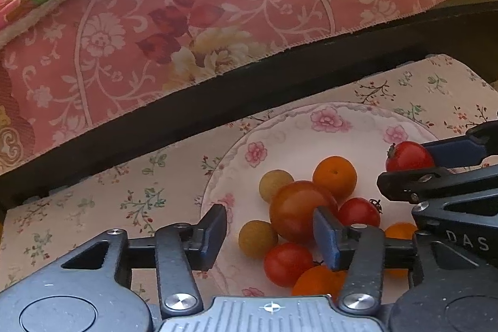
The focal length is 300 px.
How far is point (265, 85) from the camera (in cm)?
29.0
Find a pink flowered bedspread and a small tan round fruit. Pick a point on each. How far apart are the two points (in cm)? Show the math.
Pink flowered bedspread: pixel (156, 28), depth ≈ 23.5 cm
Small tan round fruit: pixel (257, 237), depth ≈ 18.2 cm
Gap across the image ≈ 18.1 cm
Depth gap = 23.5 − 18.2 = 5.3 cm
Distance = √(gap across the image² + depth gap²) = √(18.1² + 5.3²) = 18.9 cm
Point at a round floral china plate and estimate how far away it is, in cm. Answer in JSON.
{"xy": [296, 140], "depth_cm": 25.0}
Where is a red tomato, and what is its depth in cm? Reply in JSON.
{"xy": [287, 262], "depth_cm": 16.5}
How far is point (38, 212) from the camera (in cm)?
25.6
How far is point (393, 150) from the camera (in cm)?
17.8
